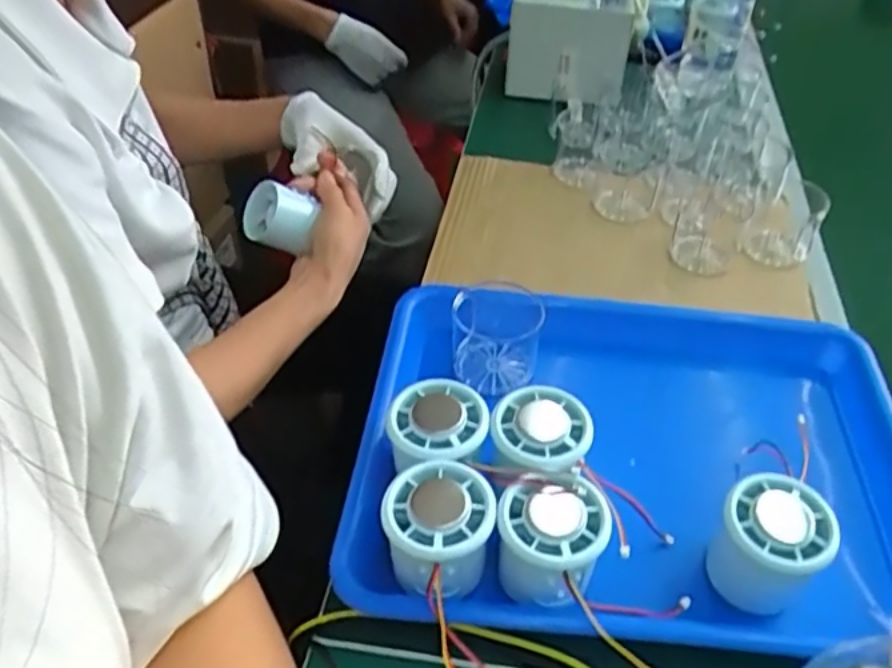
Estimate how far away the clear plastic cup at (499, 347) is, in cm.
52.4
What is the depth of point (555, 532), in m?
0.370
